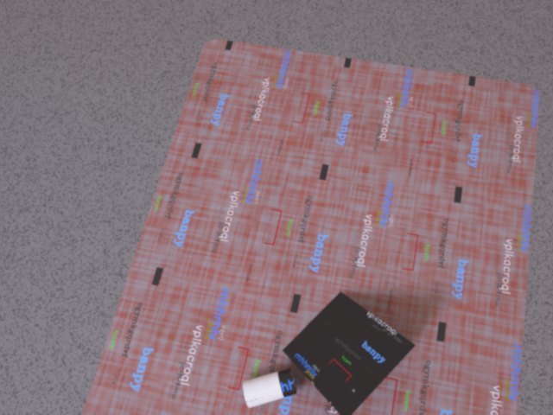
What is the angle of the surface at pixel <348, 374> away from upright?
45°
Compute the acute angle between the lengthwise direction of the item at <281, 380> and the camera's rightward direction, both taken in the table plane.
14°
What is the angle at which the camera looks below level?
69°
